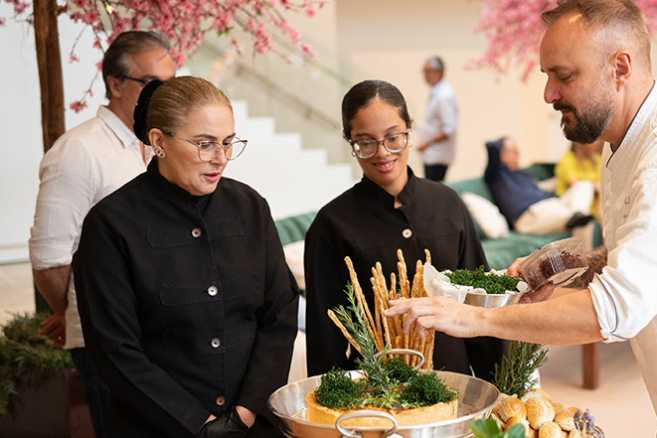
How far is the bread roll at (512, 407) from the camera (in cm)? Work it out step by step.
Edges: (493, 413), (526, 413)
Physical span ≈ 6.7 cm
Span in pixels = 526 - 493 = 33 px
Focal length ≈ 980 px
Distance = focal length · physical span / span in pixels = 980 · 6.7 / 33 = 199.0 cm
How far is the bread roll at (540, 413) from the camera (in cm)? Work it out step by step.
Edges: (530, 398), (545, 423)
Physical span ≈ 5.9 cm
Span in pixels = √((545 - 530)² + (423 - 398)²) = 29 px
Distance = focal length · physical span / span in pixels = 980 · 5.9 / 29 = 199.4 cm
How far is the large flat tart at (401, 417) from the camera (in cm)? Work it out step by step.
Edges: (306, 408), (458, 415)
Physical span ≈ 25.0 cm
Span in pixels = √((458 - 306)² + (415 - 408)²) = 152 px
Distance = focal length · physical span / span in pixels = 980 · 25.0 / 152 = 161.2 cm
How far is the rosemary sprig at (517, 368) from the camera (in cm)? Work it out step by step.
Edges: (529, 342), (506, 394)
Physical span ≈ 12.3 cm
Span in pixels = √((529 - 506)² + (394 - 342)²) = 57 px
Distance = focal length · physical span / span in pixels = 980 · 12.3 / 57 = 211.5 cm
